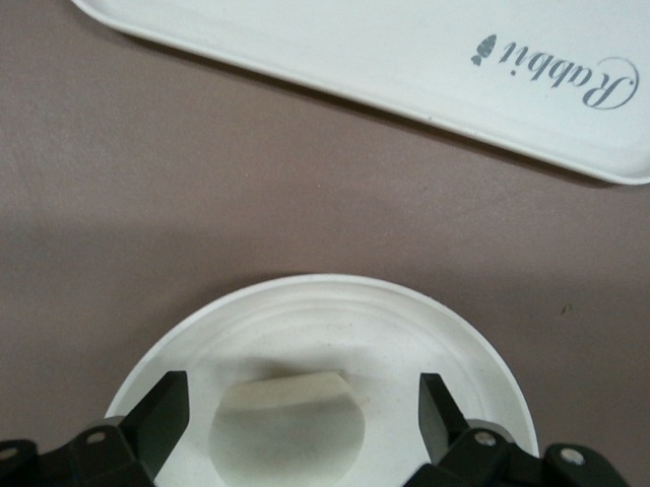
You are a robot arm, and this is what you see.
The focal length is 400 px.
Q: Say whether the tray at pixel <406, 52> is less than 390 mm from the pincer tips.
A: yes
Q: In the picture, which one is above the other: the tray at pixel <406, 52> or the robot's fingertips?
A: In the picture, the tray at pixel <406, 52> is above the robot's fingertips.
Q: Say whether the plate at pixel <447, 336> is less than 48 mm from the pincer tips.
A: no
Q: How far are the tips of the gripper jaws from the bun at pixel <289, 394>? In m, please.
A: 0.006 m away.
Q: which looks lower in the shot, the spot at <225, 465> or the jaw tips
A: The spot at <225, 465> is lower in the shot.
